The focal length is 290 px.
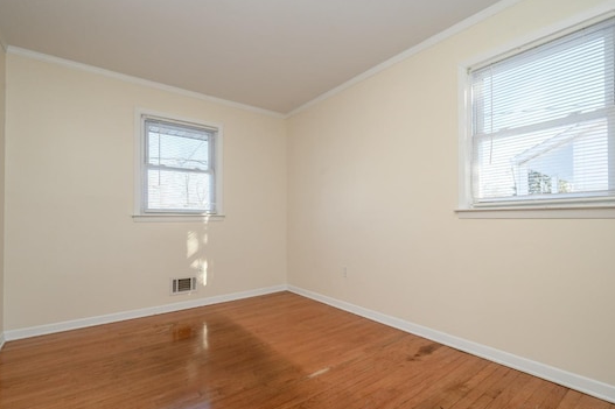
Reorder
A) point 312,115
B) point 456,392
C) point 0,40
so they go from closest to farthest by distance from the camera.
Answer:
point 456,392
point 0,40
point 312,115

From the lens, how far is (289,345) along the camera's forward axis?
8.08 ft

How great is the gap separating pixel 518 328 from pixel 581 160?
1.22 m

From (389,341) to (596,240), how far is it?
1641mm

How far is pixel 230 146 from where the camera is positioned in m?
4.02

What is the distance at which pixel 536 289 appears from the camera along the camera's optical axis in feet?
6.51

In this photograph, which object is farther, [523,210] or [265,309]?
[265,309]

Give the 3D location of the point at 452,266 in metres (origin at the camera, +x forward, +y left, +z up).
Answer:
(2.45, -1.24, -0.54)

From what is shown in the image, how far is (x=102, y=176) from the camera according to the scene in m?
3.13

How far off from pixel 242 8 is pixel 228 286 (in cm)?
309

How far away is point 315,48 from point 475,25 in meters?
1.35

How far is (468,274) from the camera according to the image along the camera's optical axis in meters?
2.34

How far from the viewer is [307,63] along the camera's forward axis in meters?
3.11

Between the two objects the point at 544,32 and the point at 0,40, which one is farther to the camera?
the point at 0,40

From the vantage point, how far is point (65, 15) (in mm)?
2373

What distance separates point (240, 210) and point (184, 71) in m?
1.78

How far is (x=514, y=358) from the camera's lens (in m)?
2.05

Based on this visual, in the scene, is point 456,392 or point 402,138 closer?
point 456,392

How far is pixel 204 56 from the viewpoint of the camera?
2.95m

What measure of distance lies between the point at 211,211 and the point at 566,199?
3550mm

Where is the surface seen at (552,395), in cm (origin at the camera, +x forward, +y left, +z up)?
(173, -152, -119)

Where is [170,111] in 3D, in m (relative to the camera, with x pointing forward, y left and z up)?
(3.58, 1.65, 1.12)

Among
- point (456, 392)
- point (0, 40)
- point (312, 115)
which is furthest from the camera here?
point (312, 115)
